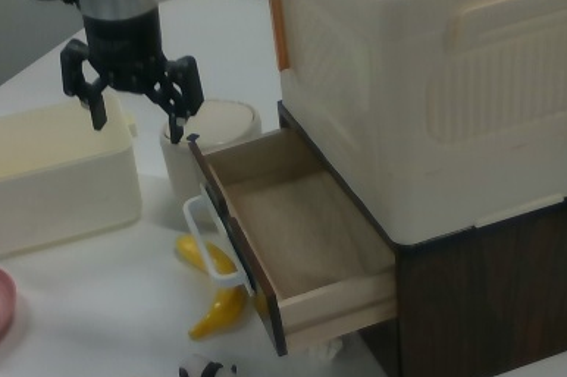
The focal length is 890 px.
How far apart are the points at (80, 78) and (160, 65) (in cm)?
11.4
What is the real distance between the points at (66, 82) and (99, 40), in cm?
10.1
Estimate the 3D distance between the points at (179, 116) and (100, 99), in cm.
9.9
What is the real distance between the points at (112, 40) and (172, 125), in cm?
12.5
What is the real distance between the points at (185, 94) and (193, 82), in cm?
1.5
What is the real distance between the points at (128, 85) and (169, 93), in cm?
4.3
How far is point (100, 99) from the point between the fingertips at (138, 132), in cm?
5.5
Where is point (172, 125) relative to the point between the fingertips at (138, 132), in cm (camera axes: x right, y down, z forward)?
4.0, -0.5, -3.8
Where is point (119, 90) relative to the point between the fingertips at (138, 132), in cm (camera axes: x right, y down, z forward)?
-1.4, -4.1, -4.8
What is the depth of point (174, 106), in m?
0.931
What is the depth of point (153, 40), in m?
0.882
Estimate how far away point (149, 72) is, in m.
0.908
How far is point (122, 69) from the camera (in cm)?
91.6
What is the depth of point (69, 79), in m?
0.946
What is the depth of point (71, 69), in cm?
93.6
